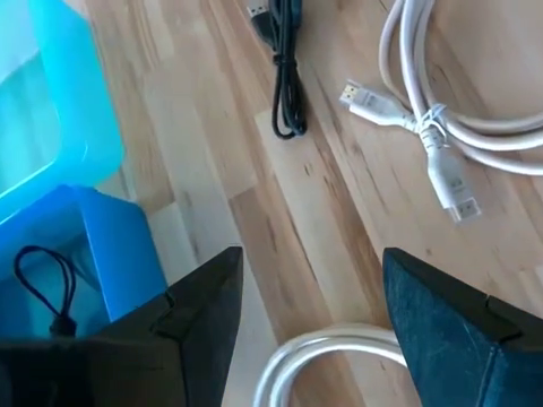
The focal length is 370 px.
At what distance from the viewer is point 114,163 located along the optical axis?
32.3cm

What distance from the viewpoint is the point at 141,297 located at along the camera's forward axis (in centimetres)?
26.5

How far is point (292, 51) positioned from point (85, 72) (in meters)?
0.19

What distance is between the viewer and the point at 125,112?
13.26 inches

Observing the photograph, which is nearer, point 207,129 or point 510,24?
point 510,24

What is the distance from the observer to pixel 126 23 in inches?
13.63

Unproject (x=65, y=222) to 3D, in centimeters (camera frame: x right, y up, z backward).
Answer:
(-17.4, -1.6, -31.4)

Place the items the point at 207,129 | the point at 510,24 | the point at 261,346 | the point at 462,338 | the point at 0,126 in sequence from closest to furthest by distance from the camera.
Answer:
the point at 462,338 < the point at 510,24 < the point at 261,346 < the point at 207,129 < the point at 0,126

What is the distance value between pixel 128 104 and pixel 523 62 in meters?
0.30

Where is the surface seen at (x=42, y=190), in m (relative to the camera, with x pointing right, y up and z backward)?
(-0.172, 0.010, -0.280)

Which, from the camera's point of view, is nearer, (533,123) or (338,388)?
(533,123)

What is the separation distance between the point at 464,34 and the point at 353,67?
0.07 m

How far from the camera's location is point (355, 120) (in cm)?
24.7

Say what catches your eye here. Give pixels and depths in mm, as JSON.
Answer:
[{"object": "blue bin", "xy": [114, 244], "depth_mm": 265}]

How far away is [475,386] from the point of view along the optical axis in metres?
0.06

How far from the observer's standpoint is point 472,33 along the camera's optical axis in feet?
0.73

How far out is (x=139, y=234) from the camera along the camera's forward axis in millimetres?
297

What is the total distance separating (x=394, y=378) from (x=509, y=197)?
130mm
